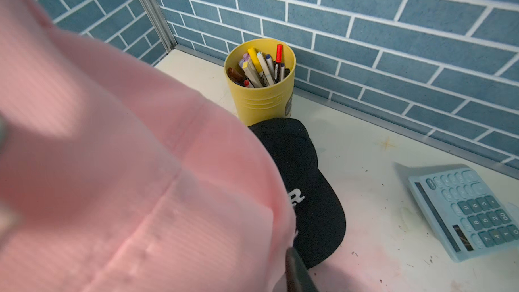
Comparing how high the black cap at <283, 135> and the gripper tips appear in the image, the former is higher.
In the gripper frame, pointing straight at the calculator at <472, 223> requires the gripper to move down.
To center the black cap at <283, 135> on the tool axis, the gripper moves 4.2 centimetres to the right and 3.7 centimetres down.
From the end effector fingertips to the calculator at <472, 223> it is 38.8 centimetres.
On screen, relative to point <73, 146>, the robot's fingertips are lower.
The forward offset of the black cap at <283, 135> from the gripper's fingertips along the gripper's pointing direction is 22.7 centimetres.
